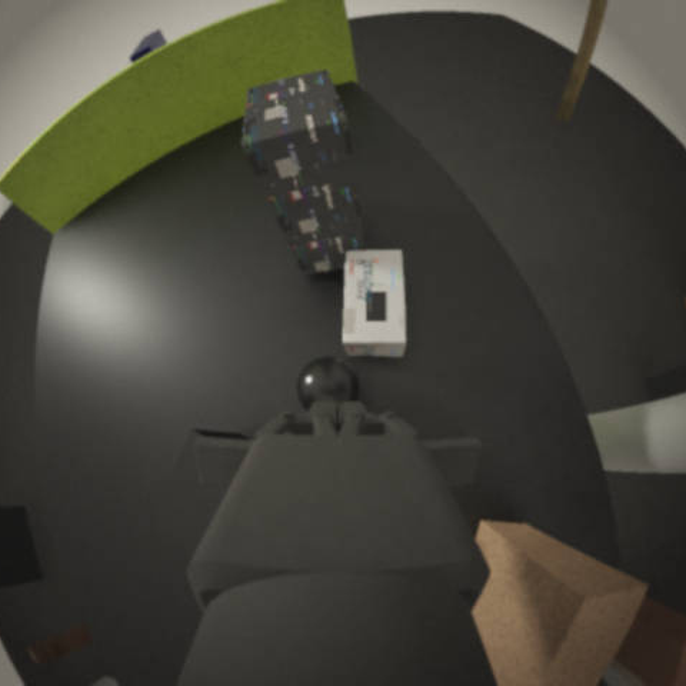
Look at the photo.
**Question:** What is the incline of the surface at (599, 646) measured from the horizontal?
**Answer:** approximately 0 degrees

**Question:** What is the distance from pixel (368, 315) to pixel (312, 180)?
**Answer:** approximately 0.094 metres

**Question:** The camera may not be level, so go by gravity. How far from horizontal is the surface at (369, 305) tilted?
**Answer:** approximately 0 degrees

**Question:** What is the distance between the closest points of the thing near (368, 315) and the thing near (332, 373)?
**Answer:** approximately 0.009 metres

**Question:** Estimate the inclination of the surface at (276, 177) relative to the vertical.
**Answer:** approximately 0 degrees

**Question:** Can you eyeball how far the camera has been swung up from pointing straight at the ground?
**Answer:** approximately 18 degrees

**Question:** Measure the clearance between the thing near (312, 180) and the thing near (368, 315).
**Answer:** approximately 0.005 metres

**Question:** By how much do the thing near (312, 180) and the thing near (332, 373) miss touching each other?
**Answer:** approximately 0.081 metres

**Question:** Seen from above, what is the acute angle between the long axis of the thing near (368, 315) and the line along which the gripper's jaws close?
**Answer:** approximately 87 degrees

